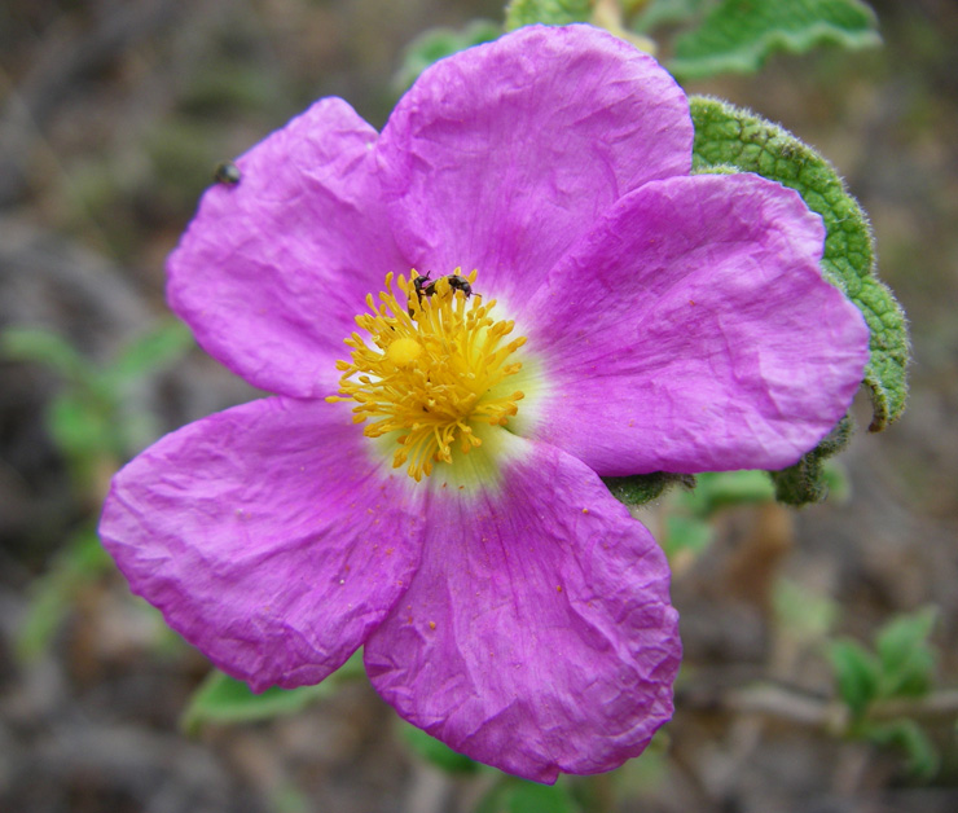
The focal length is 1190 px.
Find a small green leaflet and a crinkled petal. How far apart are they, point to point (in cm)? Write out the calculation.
Small green leaflet: at (840, 225), depth: about 6.9 cm
Crinkled petal: at (695, 333), depth: about 6.9 cm
Gap in the image plane: about 1.1 cm
Depth gap = 6.9 - 6.9 = 0.0 cm
Straight-line distance = sqrt(gap in the image plane^2 + depth gap^2) = sqrt(1.1^2 + 0.0^2) = 1.1 cm
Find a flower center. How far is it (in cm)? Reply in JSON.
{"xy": [430, 369], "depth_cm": 7.9}
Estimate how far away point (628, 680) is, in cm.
6.7
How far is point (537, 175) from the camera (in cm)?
7.4
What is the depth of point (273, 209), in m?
0.081
